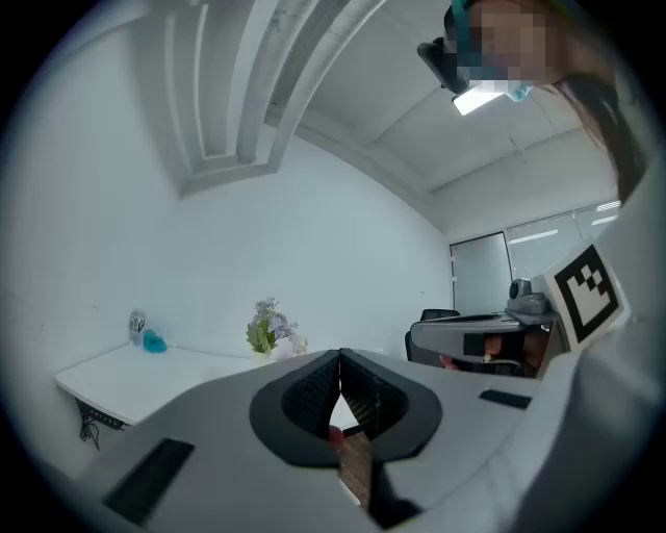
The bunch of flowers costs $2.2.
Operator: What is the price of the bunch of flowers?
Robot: It costs $2.2.
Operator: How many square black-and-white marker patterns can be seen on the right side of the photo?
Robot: There is one marker pattern.
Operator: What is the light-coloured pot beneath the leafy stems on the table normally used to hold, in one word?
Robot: Flowers
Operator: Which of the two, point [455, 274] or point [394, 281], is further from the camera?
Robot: point [455, 274]
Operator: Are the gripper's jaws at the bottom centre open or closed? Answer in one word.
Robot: Closed
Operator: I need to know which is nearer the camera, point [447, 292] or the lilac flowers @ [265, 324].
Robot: the lilac flowers @ [265, 324]
